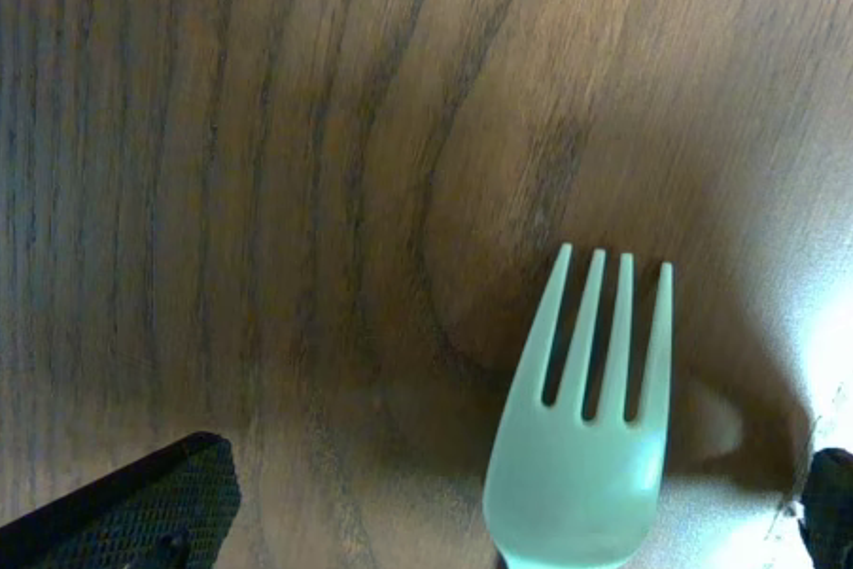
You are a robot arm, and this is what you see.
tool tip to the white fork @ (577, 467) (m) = 0.013
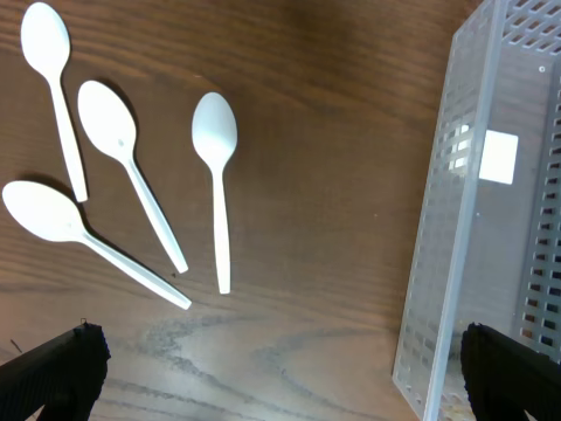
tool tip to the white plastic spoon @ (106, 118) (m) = 0.276
